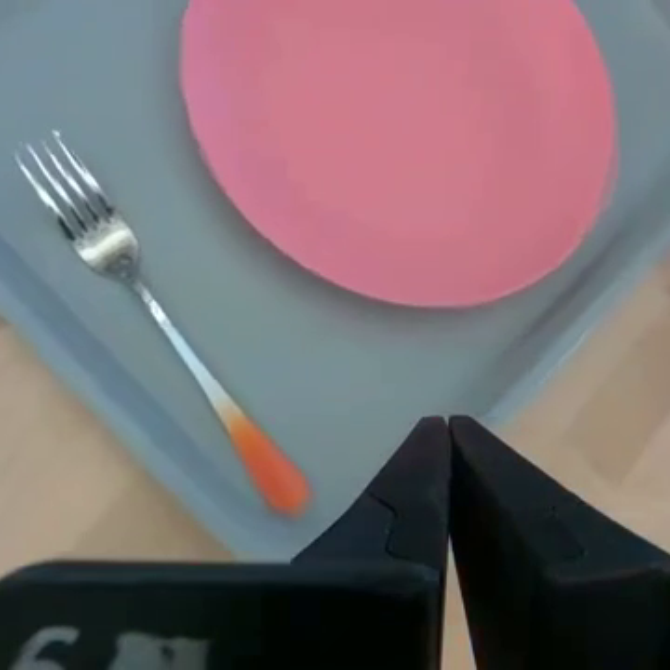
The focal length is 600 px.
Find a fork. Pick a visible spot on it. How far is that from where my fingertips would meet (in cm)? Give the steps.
Where the fingertips would meet: at (441, 446), depth ≈ 11.0 cm
Fork: at (101, 235), depth ≈ 28.2 cm
Forward = object depth − fingertip depth = 28.2 − 11.0 = 17.2 cm
Right of the fingertips ≈ -14.4 cm
Down from the fingertips ≈ -6.9 cm
Distance = √(forward² + right² + down²) = √(17.2² + (-14.4)² + (-6.9)²) = 23.5 cm
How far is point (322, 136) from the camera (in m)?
0.32
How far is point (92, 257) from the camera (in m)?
0.28
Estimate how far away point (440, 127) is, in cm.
34.4
